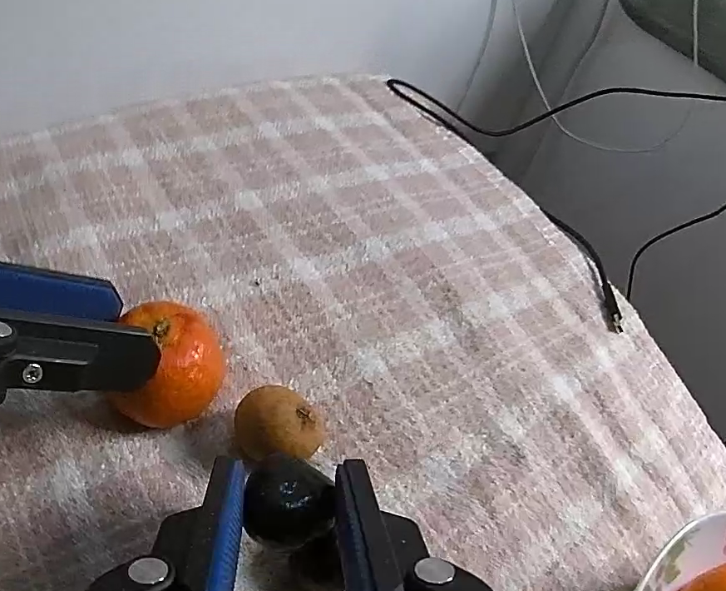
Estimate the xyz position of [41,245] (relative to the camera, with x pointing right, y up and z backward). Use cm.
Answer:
(-12.9, 2.3, -18.0)

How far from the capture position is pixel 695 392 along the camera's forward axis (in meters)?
0.47

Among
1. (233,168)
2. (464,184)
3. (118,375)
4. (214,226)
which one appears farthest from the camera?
(464,184)

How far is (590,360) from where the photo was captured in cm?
23.2

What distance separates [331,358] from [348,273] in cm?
4.5

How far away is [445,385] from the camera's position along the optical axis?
19.8cm

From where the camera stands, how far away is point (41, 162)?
21.2 cm

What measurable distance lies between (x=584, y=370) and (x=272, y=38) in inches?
10.88

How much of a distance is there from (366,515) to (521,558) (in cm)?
10.2

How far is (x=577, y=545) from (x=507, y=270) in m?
0.14

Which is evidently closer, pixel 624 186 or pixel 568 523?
pixel 568 523

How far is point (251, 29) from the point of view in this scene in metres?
0.30

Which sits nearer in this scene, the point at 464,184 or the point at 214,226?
the point at 214,226

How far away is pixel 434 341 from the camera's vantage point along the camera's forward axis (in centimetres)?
21.1

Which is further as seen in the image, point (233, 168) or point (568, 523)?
point (233, 168)

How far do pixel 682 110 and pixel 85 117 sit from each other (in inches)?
19.81

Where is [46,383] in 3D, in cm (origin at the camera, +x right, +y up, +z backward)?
(-7.1, -1.9, -9.8)

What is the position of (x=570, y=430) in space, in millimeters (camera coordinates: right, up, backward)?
(90, -55, -201)

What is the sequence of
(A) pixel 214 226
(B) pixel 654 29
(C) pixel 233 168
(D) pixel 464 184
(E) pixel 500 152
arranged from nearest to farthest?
1. (A) pixel 214 226
2. (C) pixel 233 168
3. (D) pixel 464 184
4. (B) pixel 654 29
5. (E) pixel 500 152

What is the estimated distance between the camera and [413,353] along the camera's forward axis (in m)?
0.20

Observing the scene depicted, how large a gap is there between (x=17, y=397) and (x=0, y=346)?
72mm

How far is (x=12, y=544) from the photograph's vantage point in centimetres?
11.1

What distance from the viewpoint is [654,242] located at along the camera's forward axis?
47.9cm
